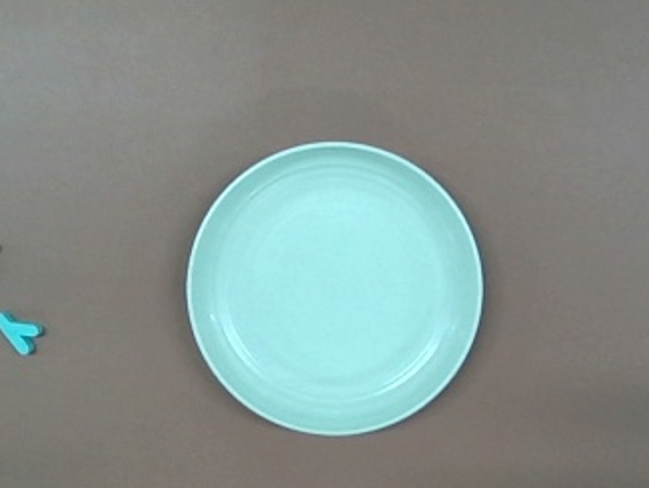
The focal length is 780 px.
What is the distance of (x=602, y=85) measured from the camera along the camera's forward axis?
52.6 cm

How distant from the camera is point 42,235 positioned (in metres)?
0.549

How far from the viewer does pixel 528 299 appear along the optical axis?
53.6 centimetres

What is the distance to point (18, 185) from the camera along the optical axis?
0.548 metres

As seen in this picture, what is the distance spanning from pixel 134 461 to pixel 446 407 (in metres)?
0.231

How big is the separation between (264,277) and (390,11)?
0.196 meters

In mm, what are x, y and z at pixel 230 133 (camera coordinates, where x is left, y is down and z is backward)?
(64, -74, -539)

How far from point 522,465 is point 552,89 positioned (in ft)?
0.862

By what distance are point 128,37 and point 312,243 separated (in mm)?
185

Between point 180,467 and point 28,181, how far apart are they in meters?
0.230

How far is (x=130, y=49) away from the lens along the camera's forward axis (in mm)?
538

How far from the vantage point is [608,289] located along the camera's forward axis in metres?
0.534

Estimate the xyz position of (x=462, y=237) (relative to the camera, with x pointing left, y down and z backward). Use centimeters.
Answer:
(-9.2, -0.4, -51.6)

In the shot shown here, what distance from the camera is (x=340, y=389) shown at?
1.769 feet

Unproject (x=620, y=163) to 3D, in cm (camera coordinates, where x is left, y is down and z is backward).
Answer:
(-20.1, -5.4, -52.9)

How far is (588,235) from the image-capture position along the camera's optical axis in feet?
1.746

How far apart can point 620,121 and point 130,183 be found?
13.23 inches

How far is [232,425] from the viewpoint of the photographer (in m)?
0.551
